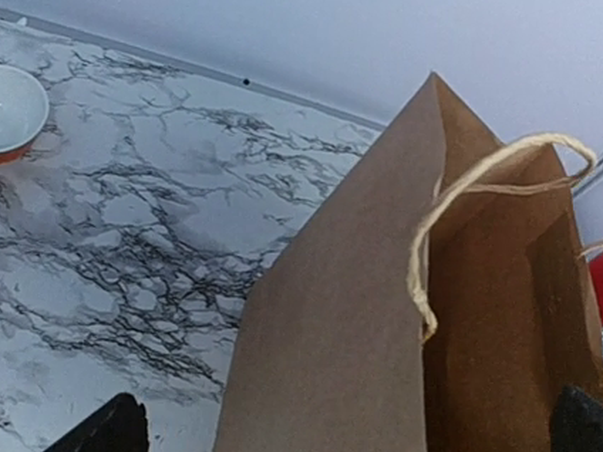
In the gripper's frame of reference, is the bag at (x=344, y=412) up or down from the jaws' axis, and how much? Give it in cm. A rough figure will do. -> down 9 centimetres
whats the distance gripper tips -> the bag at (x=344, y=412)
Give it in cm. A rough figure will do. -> about 11 centimetres
